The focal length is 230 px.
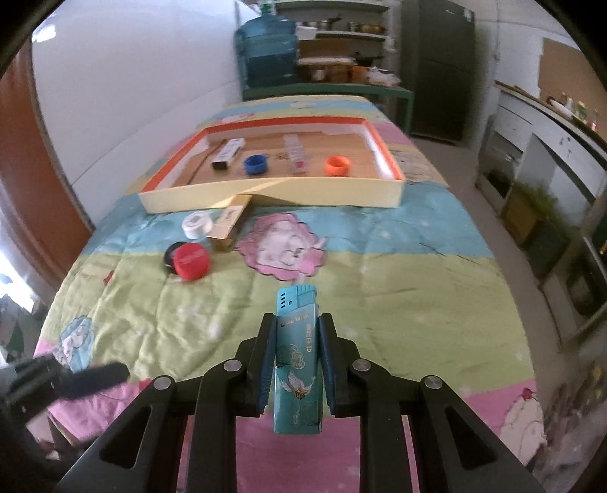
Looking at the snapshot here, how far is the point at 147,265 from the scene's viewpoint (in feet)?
0.625

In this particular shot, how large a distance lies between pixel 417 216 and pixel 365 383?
0.196 m

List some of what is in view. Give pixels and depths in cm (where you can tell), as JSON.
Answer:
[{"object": "cardboard tray", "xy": [266, 193], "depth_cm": 22.0}, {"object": "clear packet", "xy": [298, 156]}, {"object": "orange cap", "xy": [337, 166], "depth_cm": 27.4}, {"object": "white-and-black box", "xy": [228, 152], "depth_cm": 29.9}, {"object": "red cap", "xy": [192, 260], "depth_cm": 17.1}, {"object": "black cap", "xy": [169, 252], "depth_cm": 18.5}]

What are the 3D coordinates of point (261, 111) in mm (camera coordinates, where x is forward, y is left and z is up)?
(527, 100, 394)

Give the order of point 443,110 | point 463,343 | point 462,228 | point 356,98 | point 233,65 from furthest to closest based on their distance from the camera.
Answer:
point 443,110 → point 233,65 → point 356,98 → point 462,228 → point 463,343

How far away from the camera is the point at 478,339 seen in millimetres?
127

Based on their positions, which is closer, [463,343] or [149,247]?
[463,343]

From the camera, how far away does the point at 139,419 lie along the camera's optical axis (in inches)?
1.77

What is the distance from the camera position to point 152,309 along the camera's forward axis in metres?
0.161

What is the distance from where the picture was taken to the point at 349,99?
61.9 cm

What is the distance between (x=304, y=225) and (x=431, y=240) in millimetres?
119

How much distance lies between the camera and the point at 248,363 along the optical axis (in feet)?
0.259

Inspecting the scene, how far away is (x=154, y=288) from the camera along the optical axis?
0.175 m

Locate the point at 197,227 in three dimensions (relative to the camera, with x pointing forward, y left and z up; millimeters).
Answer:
(204, 96, 30)

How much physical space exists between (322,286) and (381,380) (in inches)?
4.05

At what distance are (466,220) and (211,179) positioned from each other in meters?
0.313

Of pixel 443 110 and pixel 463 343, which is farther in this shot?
pixel 443 110

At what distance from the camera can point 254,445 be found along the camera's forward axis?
0.099 meters
